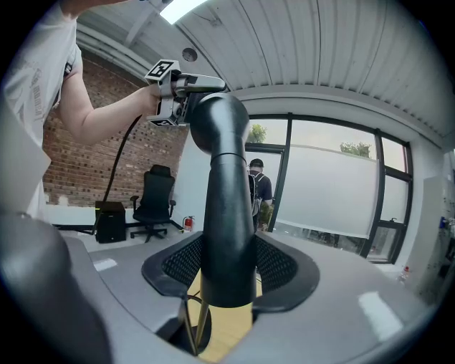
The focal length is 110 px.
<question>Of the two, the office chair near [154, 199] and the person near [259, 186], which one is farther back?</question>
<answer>The office chair.</answer>
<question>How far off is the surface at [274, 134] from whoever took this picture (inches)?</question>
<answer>66.8 inches.</answer>
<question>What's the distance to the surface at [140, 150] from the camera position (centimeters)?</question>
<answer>153.0 centimeters.</answer>
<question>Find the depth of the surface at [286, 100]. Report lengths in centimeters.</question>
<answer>134.4 centimeters.</answer>
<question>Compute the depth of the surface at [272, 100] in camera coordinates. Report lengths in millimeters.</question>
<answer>1449 millimeters.</answer>
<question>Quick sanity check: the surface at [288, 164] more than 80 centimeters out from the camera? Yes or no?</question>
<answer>Yes.</answer>
